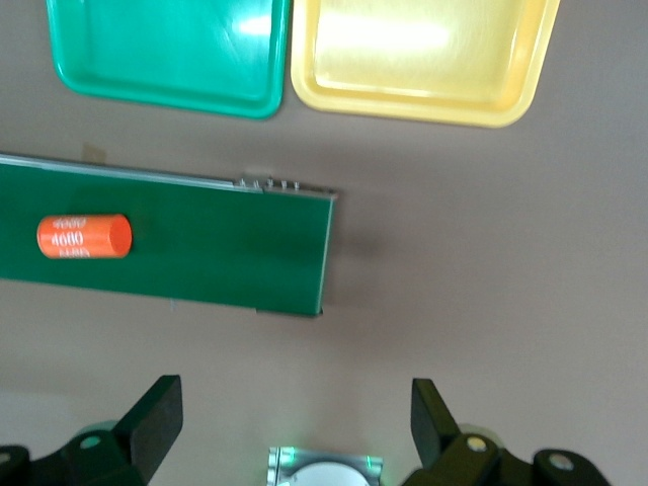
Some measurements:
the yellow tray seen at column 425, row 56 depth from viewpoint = 43 cm
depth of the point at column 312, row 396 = 62 cm
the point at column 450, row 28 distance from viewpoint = 42 cm
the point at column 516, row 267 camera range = 52 cm
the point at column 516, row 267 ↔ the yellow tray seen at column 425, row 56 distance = 30 cm
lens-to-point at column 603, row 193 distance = 48 cm
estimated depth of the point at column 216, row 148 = 48 cm
